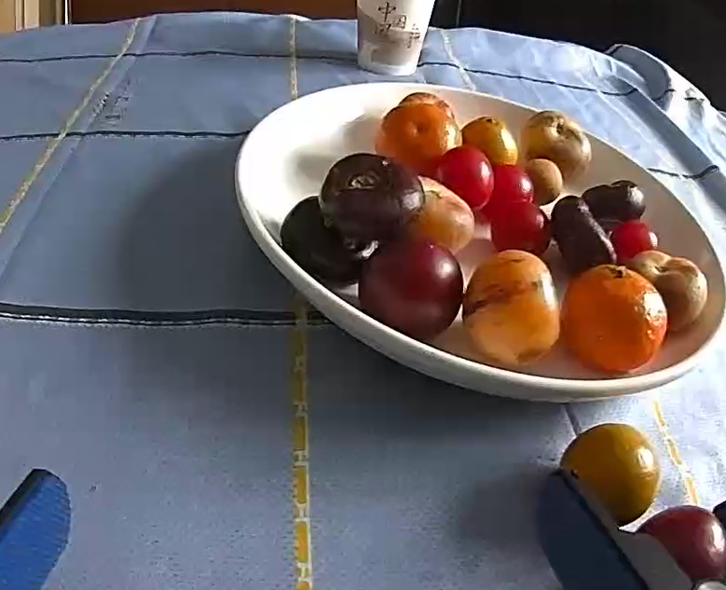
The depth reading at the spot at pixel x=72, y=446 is 7.0 in.
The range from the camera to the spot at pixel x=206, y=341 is 8.8 in.
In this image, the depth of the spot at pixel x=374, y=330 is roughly 7.5 in.
